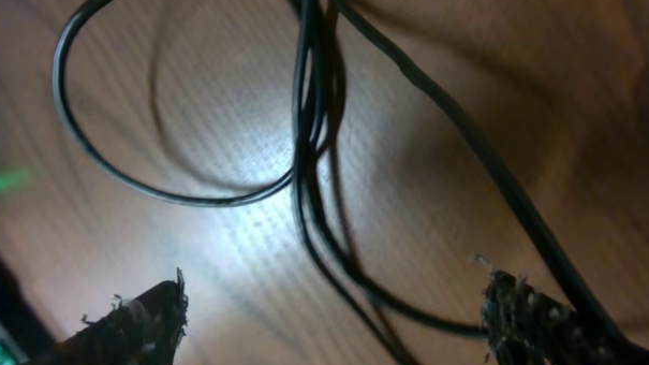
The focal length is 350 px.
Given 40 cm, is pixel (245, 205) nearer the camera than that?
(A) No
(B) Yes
B
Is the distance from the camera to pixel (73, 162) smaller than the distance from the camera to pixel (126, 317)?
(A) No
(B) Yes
A
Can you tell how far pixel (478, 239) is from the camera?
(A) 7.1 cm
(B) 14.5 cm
B
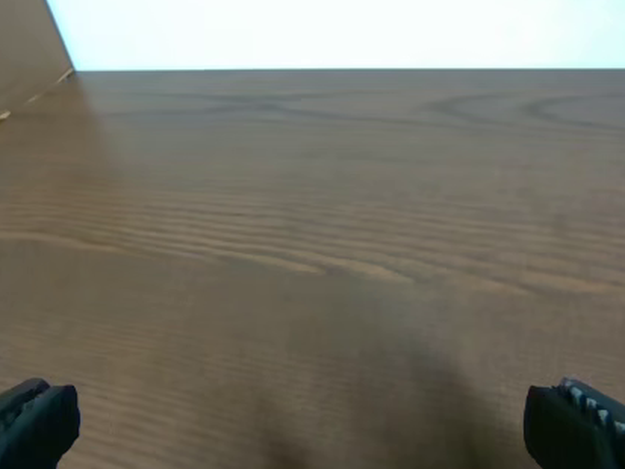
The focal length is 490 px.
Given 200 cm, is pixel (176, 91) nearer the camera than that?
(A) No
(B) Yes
B
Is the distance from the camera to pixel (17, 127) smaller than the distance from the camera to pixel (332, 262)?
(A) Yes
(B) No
B
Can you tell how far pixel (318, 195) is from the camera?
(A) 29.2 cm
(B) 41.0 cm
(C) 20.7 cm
B
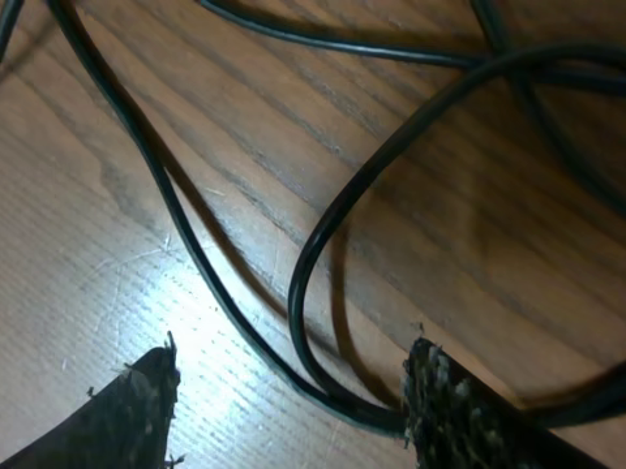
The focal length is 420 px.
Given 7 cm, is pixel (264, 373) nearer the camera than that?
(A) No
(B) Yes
A
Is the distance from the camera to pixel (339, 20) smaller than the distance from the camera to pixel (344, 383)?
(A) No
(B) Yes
B
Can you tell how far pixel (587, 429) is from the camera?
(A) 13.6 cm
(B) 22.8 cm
A
